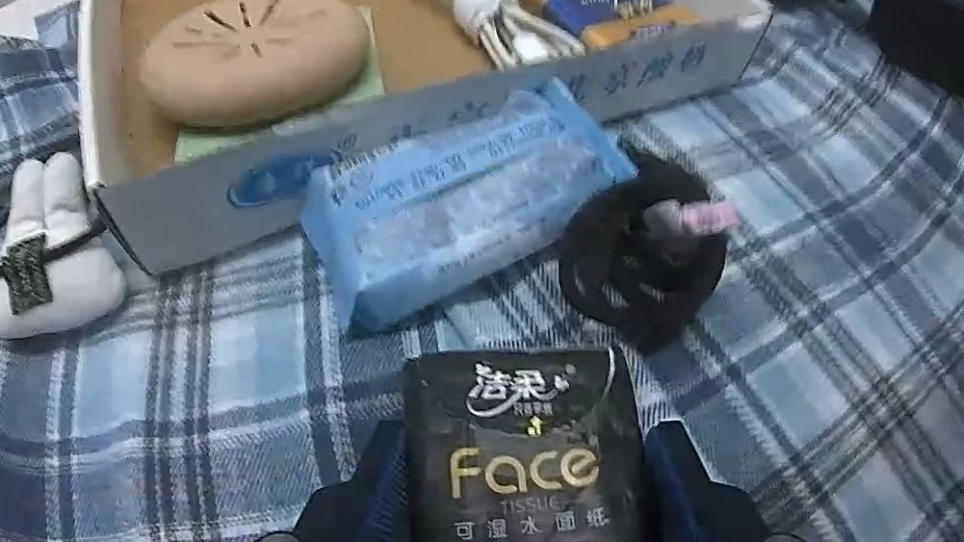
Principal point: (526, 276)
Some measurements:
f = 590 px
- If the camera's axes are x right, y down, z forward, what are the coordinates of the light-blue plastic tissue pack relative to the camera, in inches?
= (-1.1, -0.5, 5.2)
